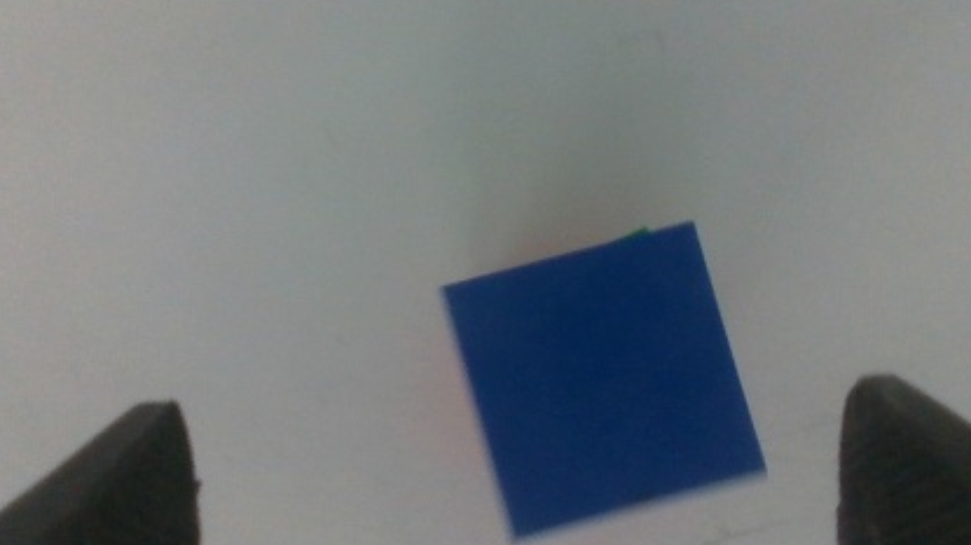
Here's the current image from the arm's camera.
how far is the blue cube at column 600, row 375 in front of gripper along the direction its pointing
(A) 4.0 cm
(B) 8.1 cm
Answer: (B)
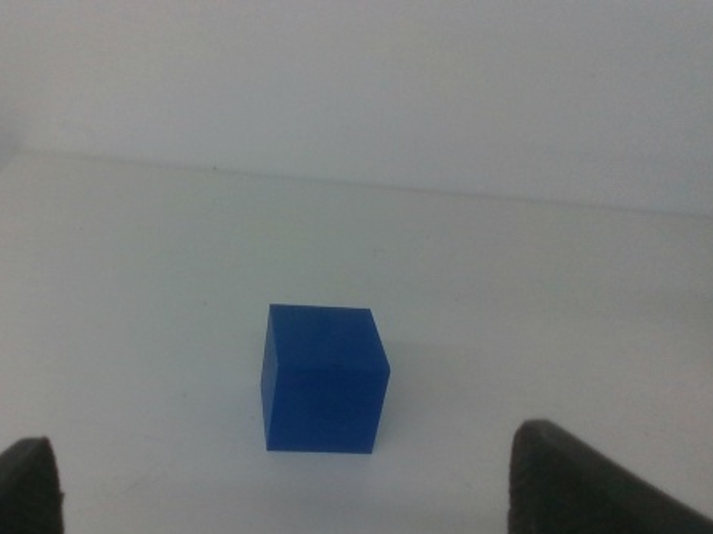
how far is the blue cube at column 323, row 379 in front of gripper along the direction its pointing
(A) 18.2 cm
(B) 31.4 cm
(C) 10.5 cm
Answer: (A)
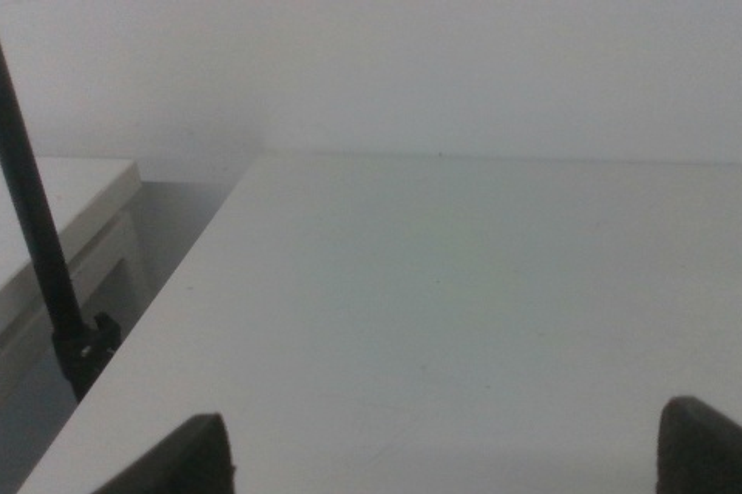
how far is the thin black pole at column 27, row 203 in front of gripper along the direction its pointing
(A) 31.7 cm
(B) 15.8 cm
Answer: (A)
